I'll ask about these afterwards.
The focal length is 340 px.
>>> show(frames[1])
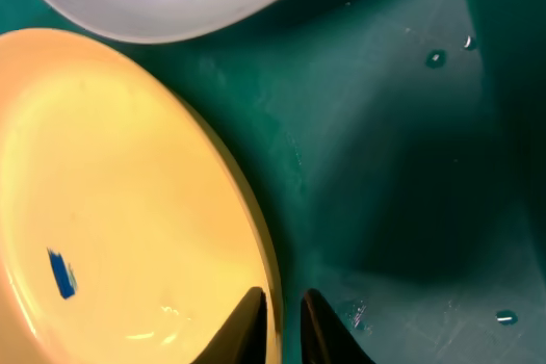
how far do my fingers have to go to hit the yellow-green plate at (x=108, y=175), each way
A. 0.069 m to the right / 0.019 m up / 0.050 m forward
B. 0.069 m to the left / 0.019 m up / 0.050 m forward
B
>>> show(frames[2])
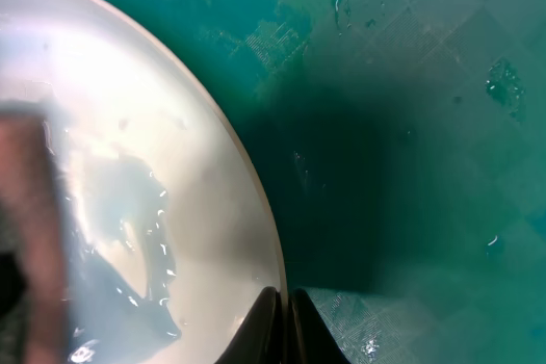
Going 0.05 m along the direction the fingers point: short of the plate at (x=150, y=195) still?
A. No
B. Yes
A
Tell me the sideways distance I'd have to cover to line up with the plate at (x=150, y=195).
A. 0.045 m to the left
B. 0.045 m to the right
A
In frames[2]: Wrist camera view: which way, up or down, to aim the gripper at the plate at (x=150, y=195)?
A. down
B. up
B
